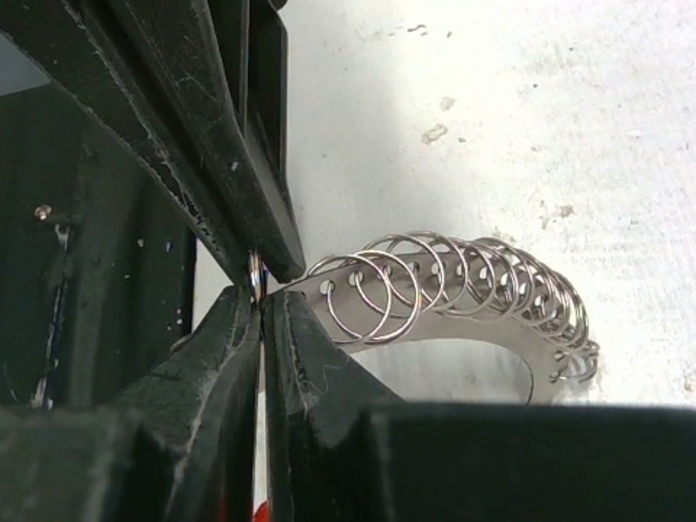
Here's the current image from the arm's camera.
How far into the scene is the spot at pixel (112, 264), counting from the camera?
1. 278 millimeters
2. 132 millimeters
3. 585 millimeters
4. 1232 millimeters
1

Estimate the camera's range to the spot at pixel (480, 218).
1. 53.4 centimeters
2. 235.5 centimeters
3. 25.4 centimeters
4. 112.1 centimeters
3

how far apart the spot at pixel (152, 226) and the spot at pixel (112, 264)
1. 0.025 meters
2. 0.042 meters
1

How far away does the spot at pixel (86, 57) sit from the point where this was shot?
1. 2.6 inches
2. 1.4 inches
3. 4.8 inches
3

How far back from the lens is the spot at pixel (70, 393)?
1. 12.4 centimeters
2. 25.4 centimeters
2

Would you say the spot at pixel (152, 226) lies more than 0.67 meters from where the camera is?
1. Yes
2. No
2

